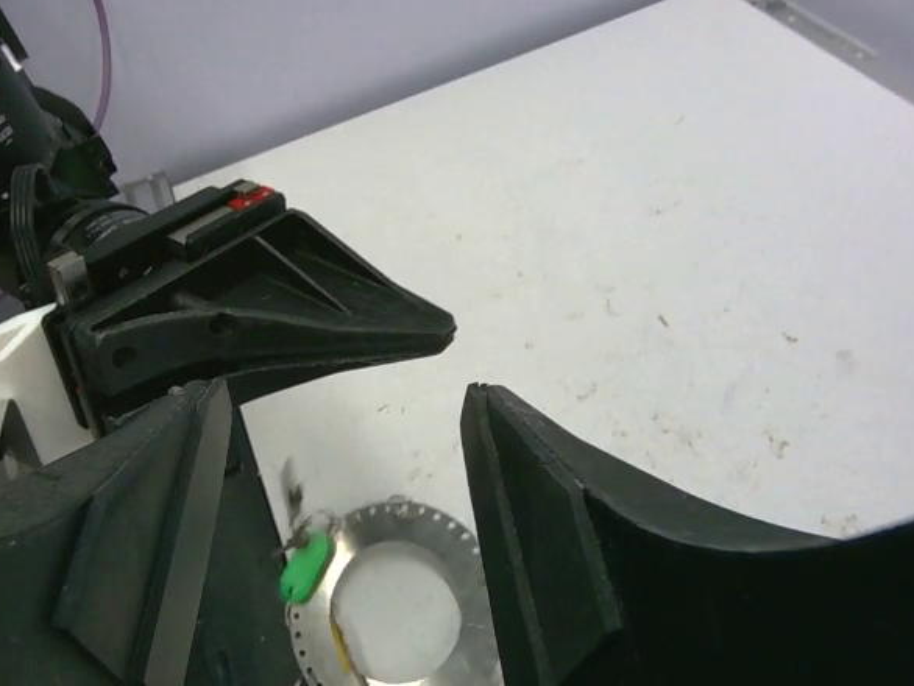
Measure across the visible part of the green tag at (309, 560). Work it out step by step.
Real size ≈ 5.3 cm
Endpoints: (286, 602), (325, 533)
Size in the image = √((325 - 286)² + (602 - 533)²) = 79 px
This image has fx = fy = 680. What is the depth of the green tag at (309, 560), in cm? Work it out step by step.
Depth = focal length · real size / size in the image = 680 · 5.3 / 79 = 45.6 cm
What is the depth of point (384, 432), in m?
0.530
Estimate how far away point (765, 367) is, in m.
0.511
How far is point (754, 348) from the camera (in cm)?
52.2
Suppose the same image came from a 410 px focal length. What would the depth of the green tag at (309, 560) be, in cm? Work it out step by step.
Depth = focal length · real size / size in the image = 410 · 5.3 / 79 = 27.5 cm
